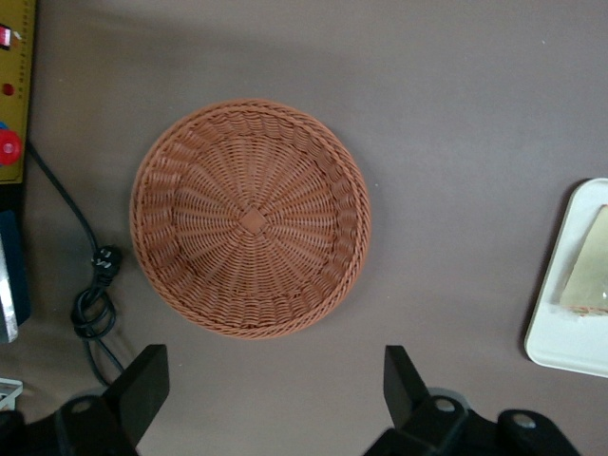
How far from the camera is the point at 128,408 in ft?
0.382

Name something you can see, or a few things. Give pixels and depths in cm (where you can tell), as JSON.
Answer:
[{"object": "coiled cable", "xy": [91, 306]}, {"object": "tray", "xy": [570, 338], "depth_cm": 51.1}, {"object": "sandwich", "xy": [588, 277], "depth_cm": 49.4}, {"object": "basket", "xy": [252, 219], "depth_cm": 48.5}]

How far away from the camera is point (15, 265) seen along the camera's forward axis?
18.76 inches

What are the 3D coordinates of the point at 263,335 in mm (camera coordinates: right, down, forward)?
(-55, 131, 470)

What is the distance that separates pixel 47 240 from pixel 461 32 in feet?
2.013

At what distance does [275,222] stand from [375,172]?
0.479ft

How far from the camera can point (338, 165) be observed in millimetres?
429

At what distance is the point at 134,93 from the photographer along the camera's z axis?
0.474m

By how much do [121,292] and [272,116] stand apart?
0.330 m

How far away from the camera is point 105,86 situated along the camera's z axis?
0.474 m

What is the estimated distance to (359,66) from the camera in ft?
1.506

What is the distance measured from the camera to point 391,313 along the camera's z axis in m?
0.517

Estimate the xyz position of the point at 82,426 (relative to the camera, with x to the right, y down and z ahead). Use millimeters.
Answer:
(-59, 51, 96)

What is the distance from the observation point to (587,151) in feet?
1.537

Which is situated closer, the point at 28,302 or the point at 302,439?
the point at 28,302

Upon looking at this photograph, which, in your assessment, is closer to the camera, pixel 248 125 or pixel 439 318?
pixel 248 125

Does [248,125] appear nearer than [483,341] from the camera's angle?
Yes

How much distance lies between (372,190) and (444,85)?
0.516 ft
